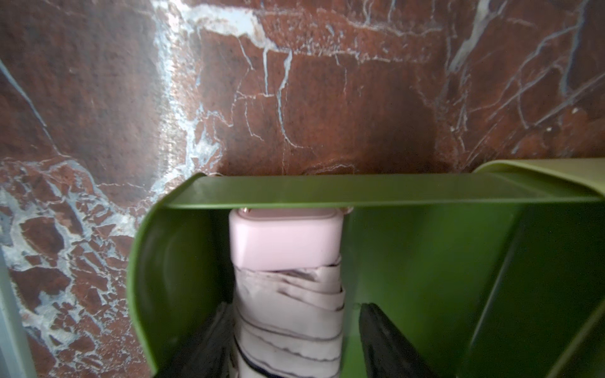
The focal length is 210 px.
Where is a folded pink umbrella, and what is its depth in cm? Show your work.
Location: (288, 294)
Opposite edges: (233, 293), (345, 293)
Size in the image = 345 - 233 = 112 px
Physical size ≈ 5.3 cm
Distance = focal length * physical size / size in the image = 210 * 5.3 / 112 = 9.9 cm
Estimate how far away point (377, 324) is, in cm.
8.0
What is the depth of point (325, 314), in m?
0.100
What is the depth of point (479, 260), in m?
0.140
